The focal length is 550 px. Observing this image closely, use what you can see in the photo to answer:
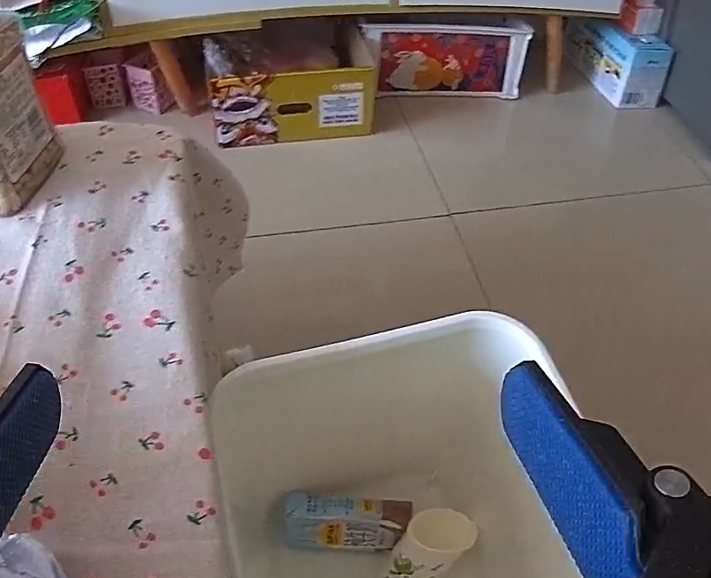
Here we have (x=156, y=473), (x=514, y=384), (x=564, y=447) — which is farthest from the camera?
(x=156, y=473)

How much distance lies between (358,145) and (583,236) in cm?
40.5

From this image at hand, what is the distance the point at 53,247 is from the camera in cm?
30.7

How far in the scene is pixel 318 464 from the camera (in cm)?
44.4

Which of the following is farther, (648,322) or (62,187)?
(648,322)

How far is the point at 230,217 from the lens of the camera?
0.520 m

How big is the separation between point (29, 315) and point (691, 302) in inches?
32.79

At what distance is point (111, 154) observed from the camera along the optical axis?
1.220 ft

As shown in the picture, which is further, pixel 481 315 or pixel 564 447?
pixel 481 315

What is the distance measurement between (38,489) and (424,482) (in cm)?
37.5

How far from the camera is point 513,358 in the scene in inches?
14.25

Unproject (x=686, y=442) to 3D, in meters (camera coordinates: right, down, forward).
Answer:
(0.423, 0.205, 0.580)

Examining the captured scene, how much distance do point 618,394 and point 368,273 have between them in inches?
14.60

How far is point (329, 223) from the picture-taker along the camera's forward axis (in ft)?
2.579

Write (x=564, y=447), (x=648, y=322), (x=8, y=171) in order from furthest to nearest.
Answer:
(x=648, y=322) > (x=8, y=171) > (x=564, y=447)

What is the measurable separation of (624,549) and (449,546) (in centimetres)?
38.7

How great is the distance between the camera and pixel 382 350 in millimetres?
349

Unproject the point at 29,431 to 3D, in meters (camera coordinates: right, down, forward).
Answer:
(-0.058, 0.028, 0.085)

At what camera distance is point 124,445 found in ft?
0.786

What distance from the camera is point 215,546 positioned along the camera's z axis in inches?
8.52

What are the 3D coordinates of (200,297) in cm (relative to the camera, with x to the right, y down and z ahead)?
(-9.1, 0.6, 31.4)

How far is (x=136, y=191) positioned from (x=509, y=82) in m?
0.874

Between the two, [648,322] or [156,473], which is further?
[648,322]
